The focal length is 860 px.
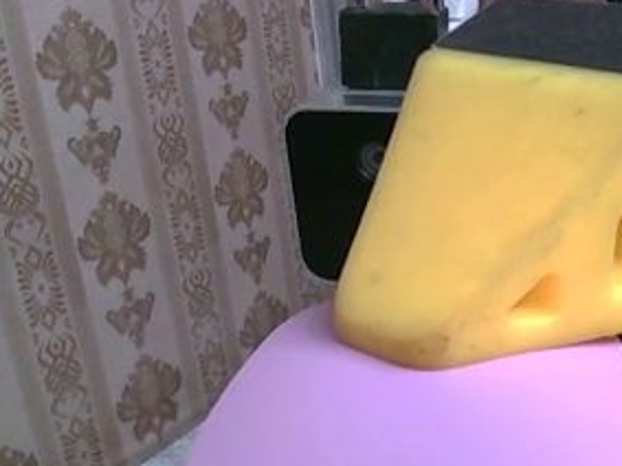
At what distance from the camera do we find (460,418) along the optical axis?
72mm

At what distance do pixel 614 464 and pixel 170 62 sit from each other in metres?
0.664

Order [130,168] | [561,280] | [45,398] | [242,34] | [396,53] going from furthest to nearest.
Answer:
[242,34] → [130,168] → [45,398] → [396,53] → [561,280]

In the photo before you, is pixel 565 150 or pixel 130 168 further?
pixel 130 168

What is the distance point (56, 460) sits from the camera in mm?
649

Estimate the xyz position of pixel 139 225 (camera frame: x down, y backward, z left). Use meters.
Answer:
(-0.006, -0.690, 0.132)

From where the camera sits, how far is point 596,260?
79mm

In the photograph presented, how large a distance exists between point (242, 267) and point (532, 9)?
26.77 inches

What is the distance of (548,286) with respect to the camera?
8.0 cm

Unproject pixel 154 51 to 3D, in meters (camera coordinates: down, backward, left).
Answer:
(-0.141, -0.686, 0.120)

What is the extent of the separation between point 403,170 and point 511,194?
14mm

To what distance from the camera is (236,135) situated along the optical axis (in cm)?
76.3

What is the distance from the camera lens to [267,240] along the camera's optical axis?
2.647 ft

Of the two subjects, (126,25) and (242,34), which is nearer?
(126,25)

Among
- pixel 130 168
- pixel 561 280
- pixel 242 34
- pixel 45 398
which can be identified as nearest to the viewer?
pixel 561 280

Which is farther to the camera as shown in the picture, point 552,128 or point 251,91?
point 251,91

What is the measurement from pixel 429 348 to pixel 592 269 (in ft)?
0.057

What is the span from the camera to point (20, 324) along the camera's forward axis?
617mm

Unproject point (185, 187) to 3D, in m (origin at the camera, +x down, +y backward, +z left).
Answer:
(-0.037, -0.723, 0.101)

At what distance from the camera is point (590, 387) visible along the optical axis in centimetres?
7.6

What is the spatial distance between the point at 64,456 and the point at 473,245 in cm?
62.8

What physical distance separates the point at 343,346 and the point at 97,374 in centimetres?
61.5

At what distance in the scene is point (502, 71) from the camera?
89 millimetres
